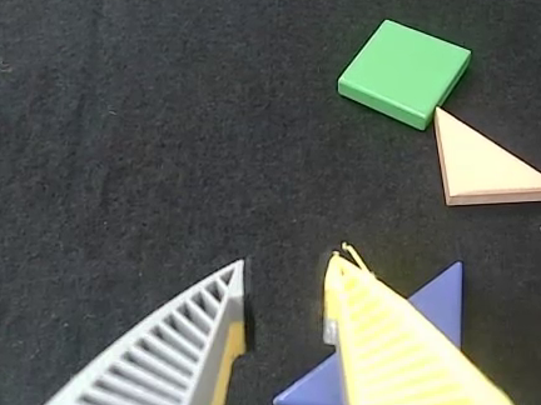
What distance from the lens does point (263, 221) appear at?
0.187 m

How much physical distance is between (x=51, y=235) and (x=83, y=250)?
1.3 cm

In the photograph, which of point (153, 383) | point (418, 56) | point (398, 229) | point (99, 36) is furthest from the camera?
point (99, 36)

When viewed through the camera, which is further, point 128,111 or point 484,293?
point 128,111

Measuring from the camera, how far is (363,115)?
0.203m

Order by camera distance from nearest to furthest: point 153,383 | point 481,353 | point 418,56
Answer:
point 153,383 < point 481,353 < point 418,56

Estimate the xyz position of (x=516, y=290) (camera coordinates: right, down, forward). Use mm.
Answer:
(72, 26, 167)

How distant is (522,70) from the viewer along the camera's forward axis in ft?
0.666

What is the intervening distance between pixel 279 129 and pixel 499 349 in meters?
0.101

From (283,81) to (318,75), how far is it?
0.013 meters

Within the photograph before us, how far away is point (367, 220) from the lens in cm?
18.3

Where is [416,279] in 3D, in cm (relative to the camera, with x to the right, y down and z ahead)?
(4.4, 2.3, 17.2)

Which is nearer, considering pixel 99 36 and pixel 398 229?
pixel 398 229

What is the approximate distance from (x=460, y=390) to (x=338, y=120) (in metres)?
0.126

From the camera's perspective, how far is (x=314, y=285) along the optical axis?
0.575ft

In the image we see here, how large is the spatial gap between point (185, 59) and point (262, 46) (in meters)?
0.031

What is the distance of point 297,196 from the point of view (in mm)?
190

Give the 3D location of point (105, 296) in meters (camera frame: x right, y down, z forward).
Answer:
(-0.052, 0.030, 0.181)

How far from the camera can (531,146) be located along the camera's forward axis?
7.41 inches

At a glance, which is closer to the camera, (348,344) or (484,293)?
(348,344)

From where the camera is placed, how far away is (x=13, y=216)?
200 mm

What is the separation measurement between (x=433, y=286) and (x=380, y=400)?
0.240 ft

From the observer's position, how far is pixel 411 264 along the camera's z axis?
0.174 meters
